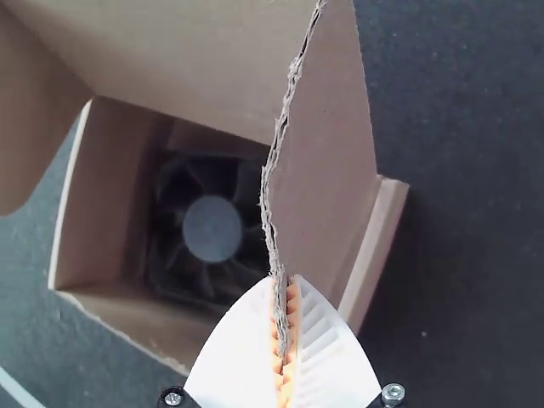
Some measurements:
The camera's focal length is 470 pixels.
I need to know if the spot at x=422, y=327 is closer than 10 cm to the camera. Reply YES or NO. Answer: NO.
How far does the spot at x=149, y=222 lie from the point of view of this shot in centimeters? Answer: 32.4
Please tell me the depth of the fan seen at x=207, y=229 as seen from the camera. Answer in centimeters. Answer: 30.6
